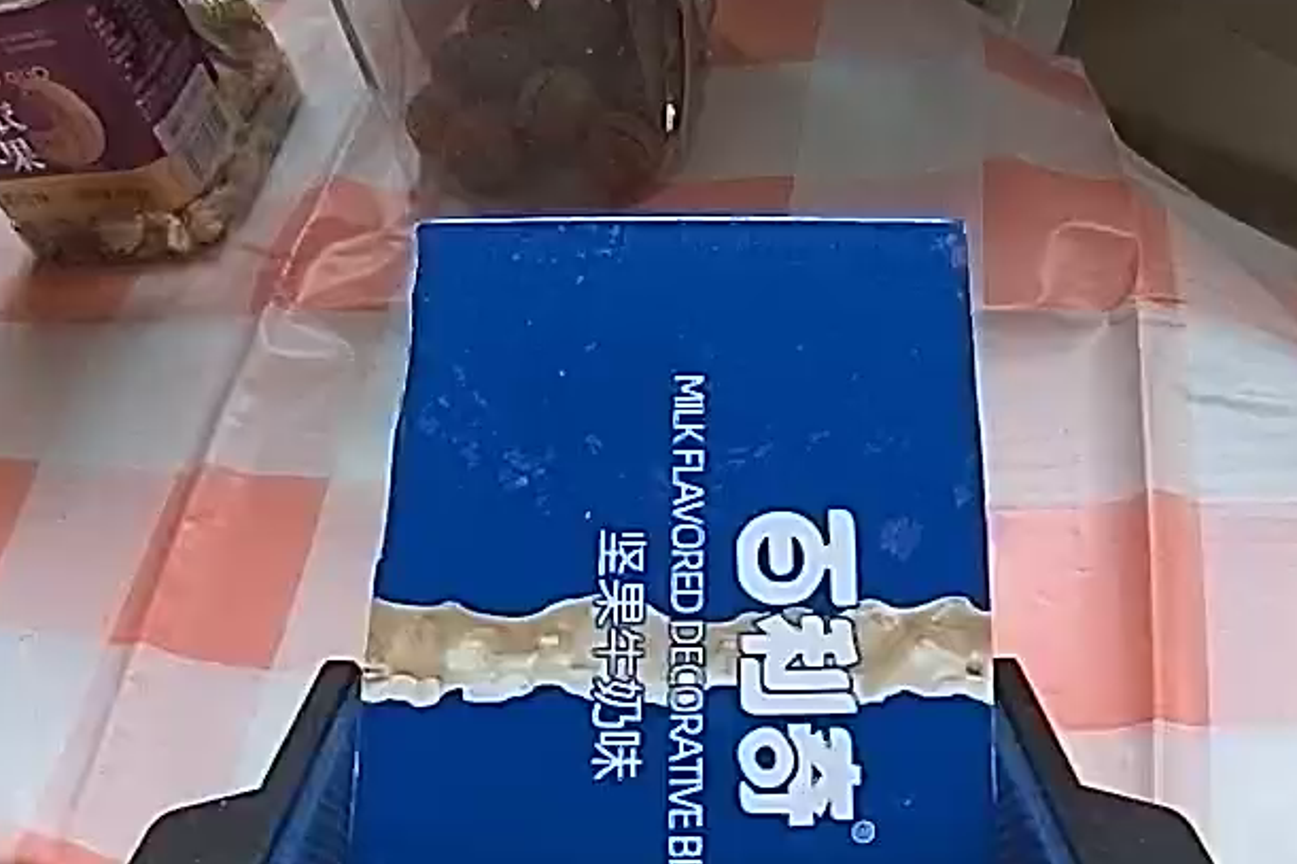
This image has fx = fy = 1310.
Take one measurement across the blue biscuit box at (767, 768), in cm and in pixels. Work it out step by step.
Real size ≈ 5.3 cm
Opposite edges: (357, 768), (992, 768)
Size in the image = 992 − 357 = 635 px
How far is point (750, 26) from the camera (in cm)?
44.1
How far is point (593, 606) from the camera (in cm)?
11.1
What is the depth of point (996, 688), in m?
0.11
